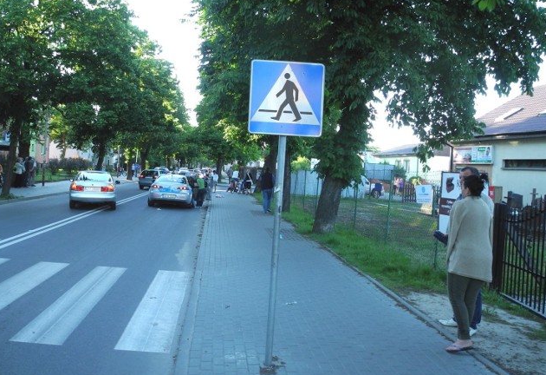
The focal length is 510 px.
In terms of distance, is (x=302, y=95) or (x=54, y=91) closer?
(x=302, y=95)

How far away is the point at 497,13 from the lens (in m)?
11.3

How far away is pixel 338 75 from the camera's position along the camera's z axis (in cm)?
1156

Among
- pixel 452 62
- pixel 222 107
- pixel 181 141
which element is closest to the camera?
pixel 452 62

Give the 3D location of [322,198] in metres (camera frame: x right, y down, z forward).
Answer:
(1.36, 0.30, 13.95)

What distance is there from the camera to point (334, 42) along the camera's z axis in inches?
484

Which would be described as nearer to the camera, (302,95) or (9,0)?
(302,95)

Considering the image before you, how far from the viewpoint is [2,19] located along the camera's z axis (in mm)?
18396

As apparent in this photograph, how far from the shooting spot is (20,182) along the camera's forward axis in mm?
29344

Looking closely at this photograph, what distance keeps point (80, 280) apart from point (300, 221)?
10.1m

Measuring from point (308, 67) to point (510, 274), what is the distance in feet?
15.4

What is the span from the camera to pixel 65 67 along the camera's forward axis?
21.1 m

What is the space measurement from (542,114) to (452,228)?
22.3 meters

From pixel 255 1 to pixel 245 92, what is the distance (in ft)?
8.59

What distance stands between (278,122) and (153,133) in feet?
141

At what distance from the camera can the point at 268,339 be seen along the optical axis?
4.40 m

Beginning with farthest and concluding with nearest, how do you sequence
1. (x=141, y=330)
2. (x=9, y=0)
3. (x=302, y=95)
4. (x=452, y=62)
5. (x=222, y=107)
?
1. (x=9, y=0)
2. (x=222, y=107)
3. (x=452, y=62)
4. (x=141, y=330)
5. (x=302, y=95)

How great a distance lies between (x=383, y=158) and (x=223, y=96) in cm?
4613

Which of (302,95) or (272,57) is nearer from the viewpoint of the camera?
(302,95)

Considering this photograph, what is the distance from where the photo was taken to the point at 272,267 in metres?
4.47

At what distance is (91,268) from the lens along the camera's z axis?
8.57 m

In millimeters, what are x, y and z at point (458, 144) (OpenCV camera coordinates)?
(10414, -2404, 28642)

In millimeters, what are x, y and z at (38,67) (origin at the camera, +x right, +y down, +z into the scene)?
(-9120, -4670, 19895)
